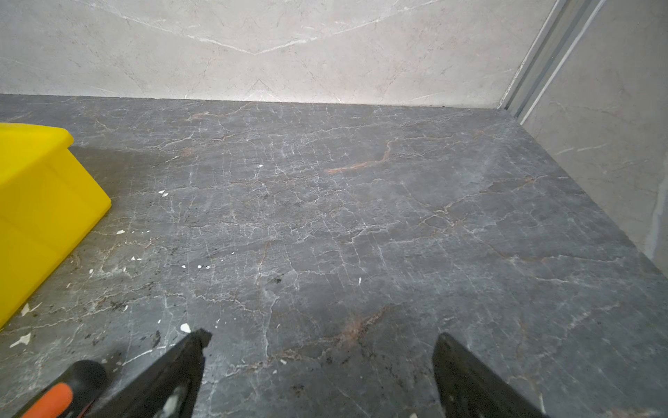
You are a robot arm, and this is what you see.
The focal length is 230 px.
Which is farther from the spot the photo was taken from, the point at <90, 292> or the point at <114, 18>? Use a full sentence.
=> Of the point at <90, 292> and the point at <114, 18>, the one sitting further away is the point at <114, 18>.
How much extra distance from the camera does the point at <420, 85> have compared with the point at <254, 278>? Use a full sentence.
=> The range offset of the point at <420, 85> beyond the point at <254, 278> is 202 mm.
Depth of the point at <47, 339> from the viewer? Use a full sentence.
=> In camera coordinates, the point at <47, 339> has a depth of 163 mm.
What's the depth to the point at <338, 229>? Use a full sentence.
=> The point at <338, 229> sits 225 mm from the camera.
what depth is the point at <119, 349> at
Use a full sentence.
=> The depth of the point at <119, 349> is 159 mm.
how far away is the point at <254, 278> from the point at <90, 292>
Use a full sentence.
=> The point at <90, 292> and the point at <254, 278> are 127 mm apart.
